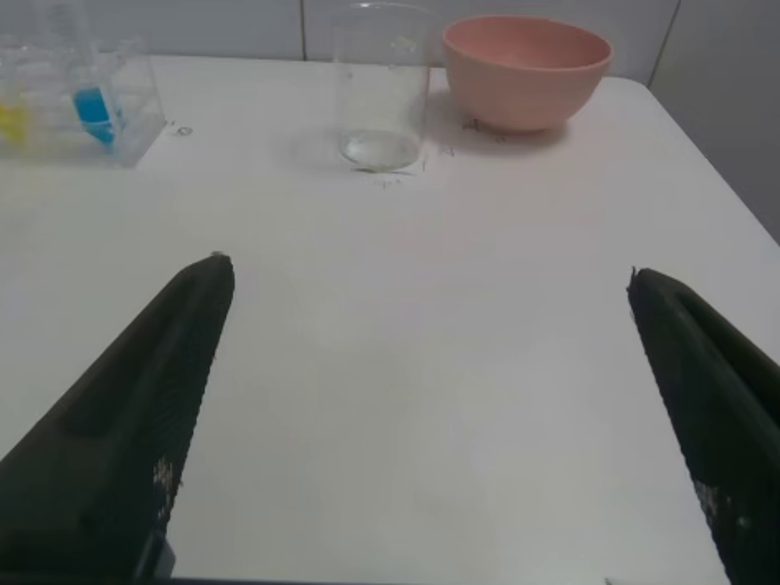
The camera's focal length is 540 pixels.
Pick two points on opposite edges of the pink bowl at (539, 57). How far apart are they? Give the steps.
Physical span ≈ 12.6 cm
Edges: (448, 73), (604, 73)
Apparent span = 604 - 448 = 156 px
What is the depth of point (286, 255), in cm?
35.2
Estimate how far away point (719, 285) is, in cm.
34.6
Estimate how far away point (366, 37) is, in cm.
37.7
